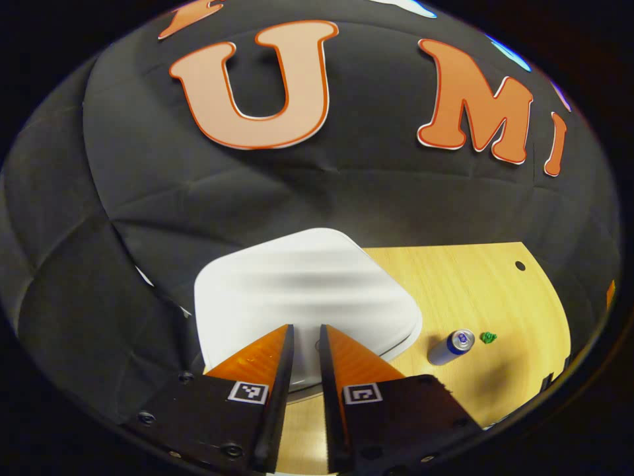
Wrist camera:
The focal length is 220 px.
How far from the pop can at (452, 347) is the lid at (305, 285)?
It's about 354 millimetres.
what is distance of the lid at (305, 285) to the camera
It's roughly 233 millimetres from the lens.
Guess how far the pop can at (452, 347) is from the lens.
The camera is 308 millimetres from the pop can at (452, 347).
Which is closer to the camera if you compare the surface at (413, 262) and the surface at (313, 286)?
I'd say the surface at (313, 286).
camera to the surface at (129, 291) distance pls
Looks like 458 millimetres.
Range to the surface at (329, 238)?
Around 303 millimetres.
